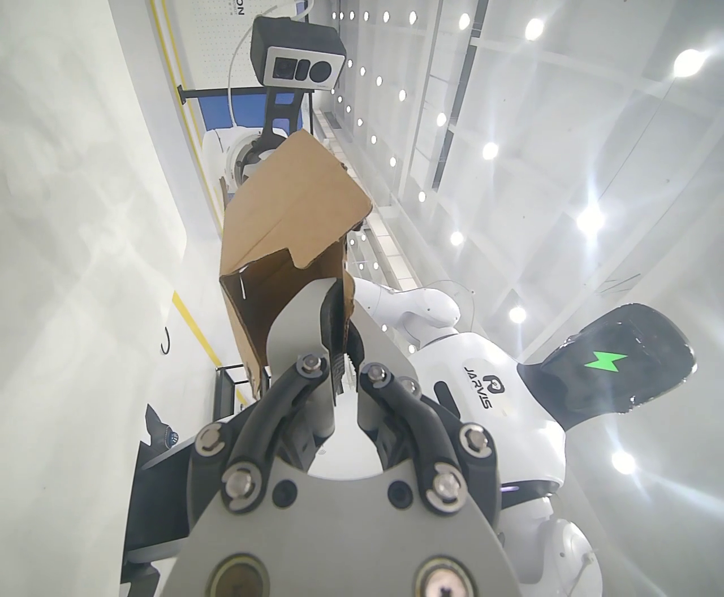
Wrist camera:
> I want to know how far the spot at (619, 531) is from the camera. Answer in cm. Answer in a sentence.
The camera is separated from the spot at (619, 531) by 300.1 cm.
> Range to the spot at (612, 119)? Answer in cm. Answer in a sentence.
The estimated depth of the spot at (612, 119) from the camera is 286.9 cm.
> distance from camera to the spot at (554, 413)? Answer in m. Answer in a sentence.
The spot at (554, 413) is at a depth of 0.466 m.
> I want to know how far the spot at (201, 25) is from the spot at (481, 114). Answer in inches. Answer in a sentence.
The spot at (481, 114) lies at a distance from the spot at (201, 25) of about 168.0 in.
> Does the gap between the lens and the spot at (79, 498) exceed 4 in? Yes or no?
Yes
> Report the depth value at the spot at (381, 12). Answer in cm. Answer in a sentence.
The spot at (381, 12) lies at roughly 541.0 cm from the camera.
